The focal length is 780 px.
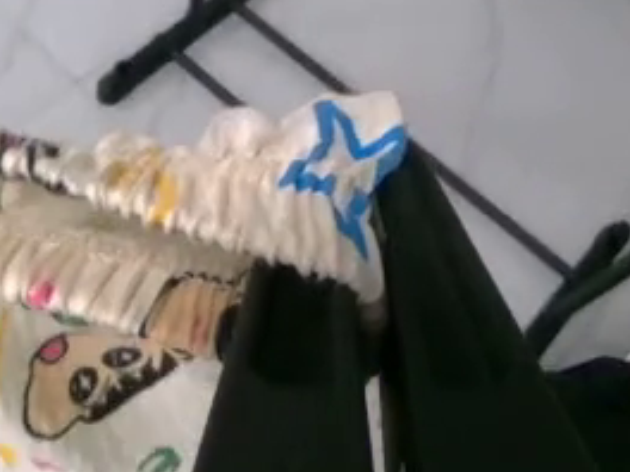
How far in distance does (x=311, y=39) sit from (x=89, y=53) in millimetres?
364

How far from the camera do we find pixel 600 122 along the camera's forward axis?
4.288 feet

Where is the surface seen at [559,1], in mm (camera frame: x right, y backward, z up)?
(444, -1393, 428)

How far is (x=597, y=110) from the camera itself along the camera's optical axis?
1.314 metres

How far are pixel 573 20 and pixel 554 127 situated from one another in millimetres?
238

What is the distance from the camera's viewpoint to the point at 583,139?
4.229 feet

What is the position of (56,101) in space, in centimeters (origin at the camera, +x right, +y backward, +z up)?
(-39.7, -115.1, 20.5)

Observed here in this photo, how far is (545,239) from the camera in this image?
3.959ft

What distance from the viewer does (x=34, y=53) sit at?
1.175 meters

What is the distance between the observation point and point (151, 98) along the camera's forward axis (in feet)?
3.875

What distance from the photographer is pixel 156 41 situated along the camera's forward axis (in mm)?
1175

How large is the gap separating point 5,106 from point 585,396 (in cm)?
90.2

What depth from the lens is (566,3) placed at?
139.3 cm

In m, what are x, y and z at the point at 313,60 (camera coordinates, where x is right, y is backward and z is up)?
(-0.004, -1.258, 0.289)

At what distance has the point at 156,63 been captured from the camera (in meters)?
1.183
